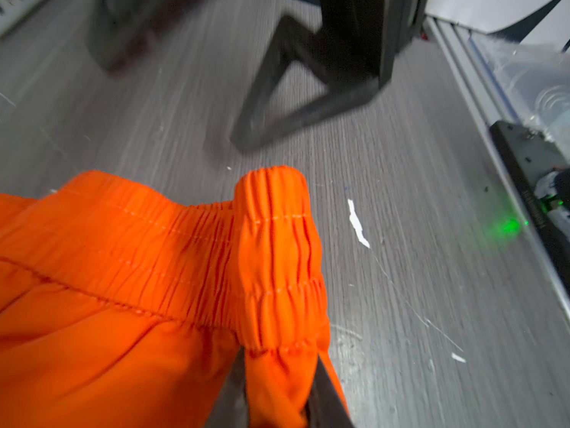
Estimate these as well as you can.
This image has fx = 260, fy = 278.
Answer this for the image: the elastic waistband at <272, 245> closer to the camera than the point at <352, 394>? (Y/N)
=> Y.
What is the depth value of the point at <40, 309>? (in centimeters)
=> 9.6cm.
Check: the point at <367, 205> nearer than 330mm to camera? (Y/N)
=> Y.
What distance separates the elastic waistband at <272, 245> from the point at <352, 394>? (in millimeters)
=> 92mm.
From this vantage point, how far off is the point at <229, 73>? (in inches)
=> 8.2in.
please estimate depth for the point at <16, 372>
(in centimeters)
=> 8.7cm.
